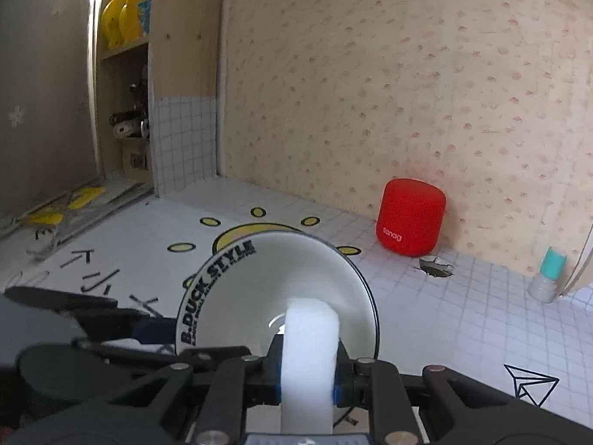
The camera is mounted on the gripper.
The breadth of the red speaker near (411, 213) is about 7.7 centimeters.
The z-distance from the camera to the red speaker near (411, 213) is 35.0 centimeters.
